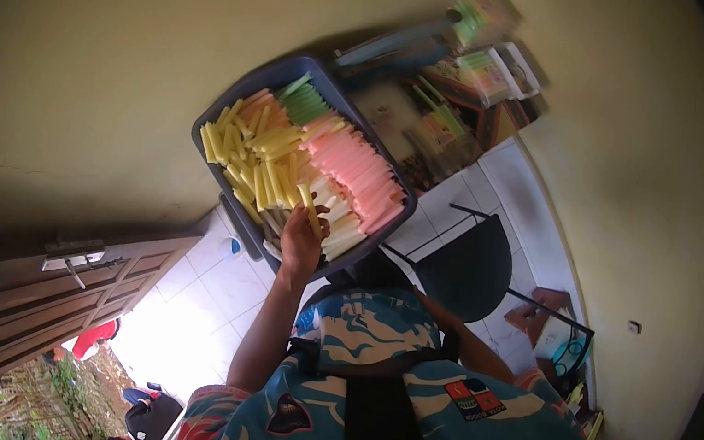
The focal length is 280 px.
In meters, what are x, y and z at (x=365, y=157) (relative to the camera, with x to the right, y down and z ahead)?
(0.031, -0.138, 0.619)

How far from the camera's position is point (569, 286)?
1292 mm

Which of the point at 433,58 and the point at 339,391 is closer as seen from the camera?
the point at 339,391

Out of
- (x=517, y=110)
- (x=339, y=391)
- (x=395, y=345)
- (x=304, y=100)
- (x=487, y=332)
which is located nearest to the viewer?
(x=339, y=391)

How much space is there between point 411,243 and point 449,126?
723 millimetres

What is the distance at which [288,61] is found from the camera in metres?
0.618

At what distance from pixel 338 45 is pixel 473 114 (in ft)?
1.523

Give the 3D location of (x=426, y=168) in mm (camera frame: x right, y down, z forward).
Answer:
(213, -147, 781)

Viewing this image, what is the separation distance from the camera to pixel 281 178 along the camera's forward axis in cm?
65.0

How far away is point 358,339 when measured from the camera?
1.267 ft

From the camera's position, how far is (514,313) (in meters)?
1.443

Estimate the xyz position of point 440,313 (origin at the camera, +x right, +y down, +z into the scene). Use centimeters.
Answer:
(20.6, 21.3, 60.9)

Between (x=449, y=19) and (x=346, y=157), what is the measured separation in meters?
0.483

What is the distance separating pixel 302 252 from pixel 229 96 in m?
0.447

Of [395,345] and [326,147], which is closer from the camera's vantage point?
[395,345]

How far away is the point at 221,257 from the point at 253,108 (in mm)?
958

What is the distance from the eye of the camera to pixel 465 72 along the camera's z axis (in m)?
0.774

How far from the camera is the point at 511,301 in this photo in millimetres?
1532

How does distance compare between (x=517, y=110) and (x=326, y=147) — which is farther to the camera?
(x=517, y=110)

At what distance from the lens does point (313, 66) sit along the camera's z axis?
2.143 feet

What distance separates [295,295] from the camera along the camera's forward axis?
460 millimetres

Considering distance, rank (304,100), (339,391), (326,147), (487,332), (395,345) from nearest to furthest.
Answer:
(339,391), (395,345), (326,147), (304,100), (487,332)

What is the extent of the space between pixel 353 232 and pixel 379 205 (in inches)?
3.42
